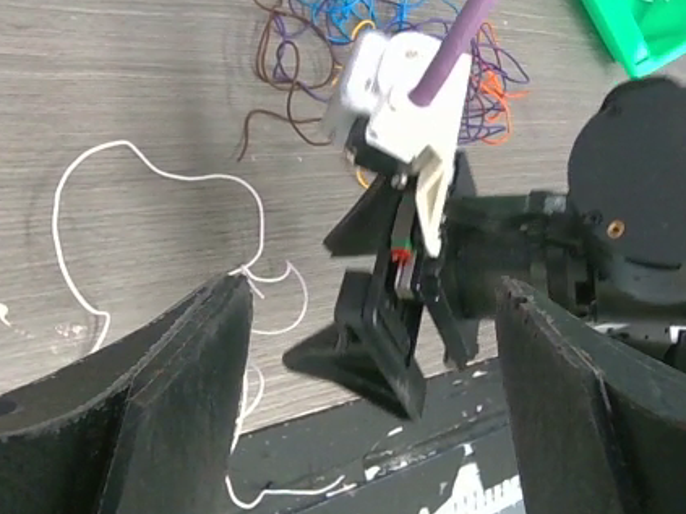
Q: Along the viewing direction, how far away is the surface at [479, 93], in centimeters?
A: 52.6
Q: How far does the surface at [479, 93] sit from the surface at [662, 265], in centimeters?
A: 38.4
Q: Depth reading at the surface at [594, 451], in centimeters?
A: 8.4
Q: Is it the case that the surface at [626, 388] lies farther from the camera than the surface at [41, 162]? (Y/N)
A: N.
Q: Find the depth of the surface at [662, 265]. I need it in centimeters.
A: 16.9
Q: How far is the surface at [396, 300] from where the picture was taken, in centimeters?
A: 25.1
